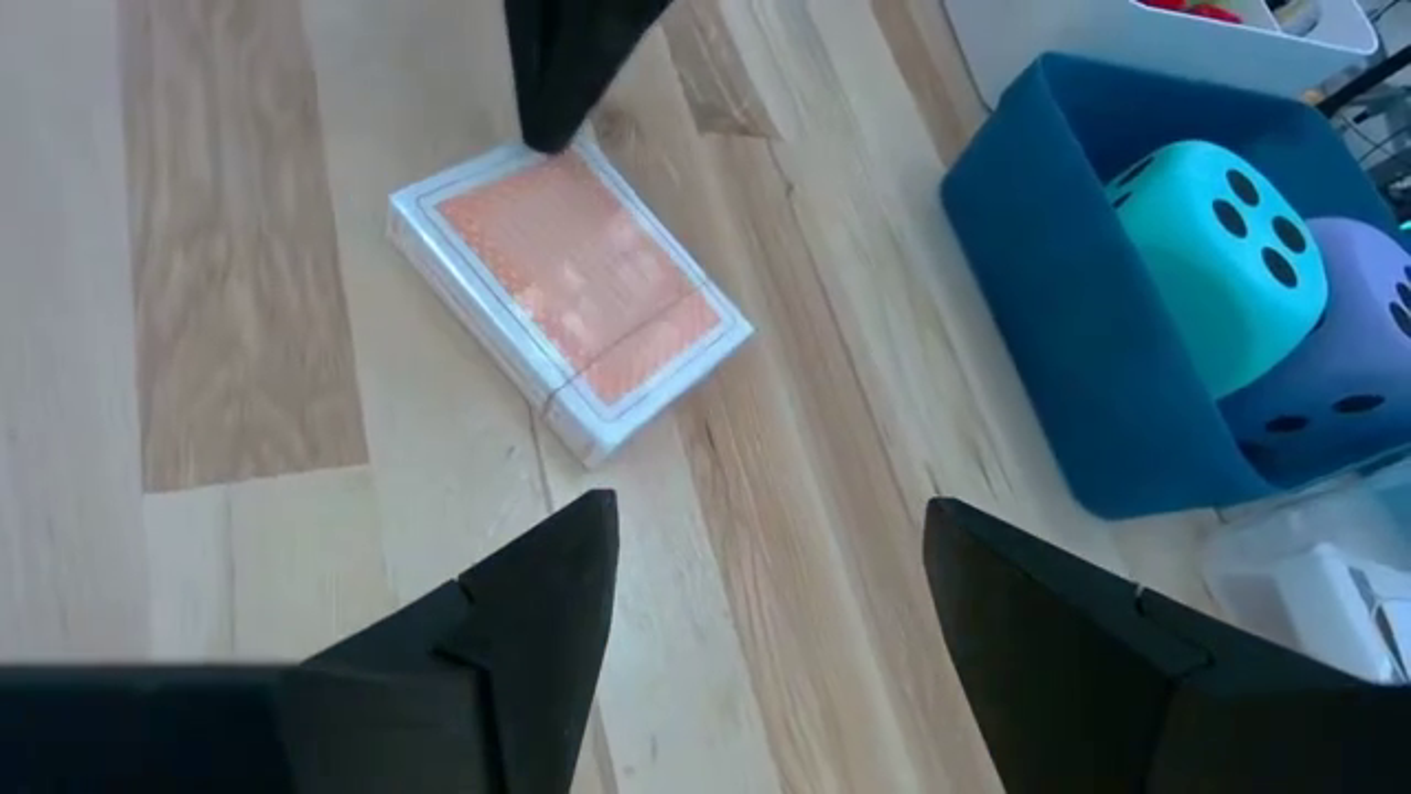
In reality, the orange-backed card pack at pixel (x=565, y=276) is 0.093 m wide.
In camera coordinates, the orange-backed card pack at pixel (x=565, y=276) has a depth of 0.208 m.
